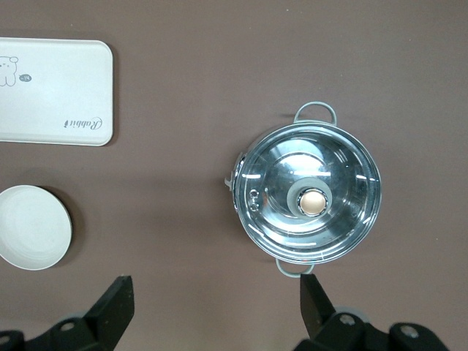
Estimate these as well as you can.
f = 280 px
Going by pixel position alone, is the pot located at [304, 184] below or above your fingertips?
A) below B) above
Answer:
B
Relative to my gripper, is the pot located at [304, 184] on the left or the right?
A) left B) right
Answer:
B
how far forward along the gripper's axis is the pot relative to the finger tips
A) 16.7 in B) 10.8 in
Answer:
B
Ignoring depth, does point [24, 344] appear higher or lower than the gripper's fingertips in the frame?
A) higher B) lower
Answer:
B
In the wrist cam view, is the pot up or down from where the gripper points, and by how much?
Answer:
Up 0.6 in.
